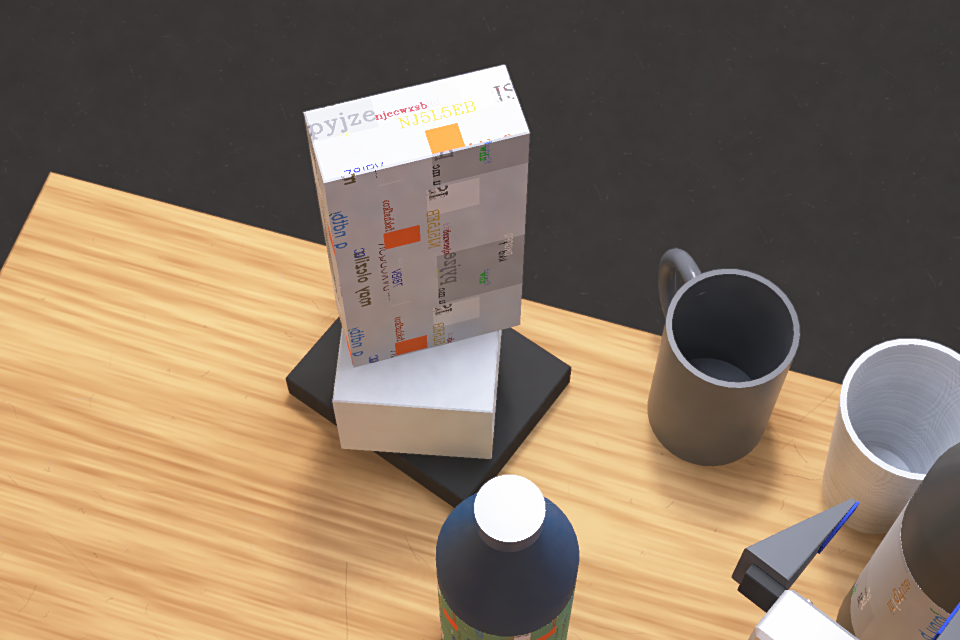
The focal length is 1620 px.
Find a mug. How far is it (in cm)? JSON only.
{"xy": [724, 346], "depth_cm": 91.0}
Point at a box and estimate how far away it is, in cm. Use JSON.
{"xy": [423, 212], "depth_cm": 71.7}
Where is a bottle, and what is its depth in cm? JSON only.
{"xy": [506, 565], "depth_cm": 69.9}
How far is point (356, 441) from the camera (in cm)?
87.0
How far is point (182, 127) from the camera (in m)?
2.130
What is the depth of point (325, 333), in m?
0.914
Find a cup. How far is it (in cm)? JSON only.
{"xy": [894, 425], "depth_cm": 87.9}
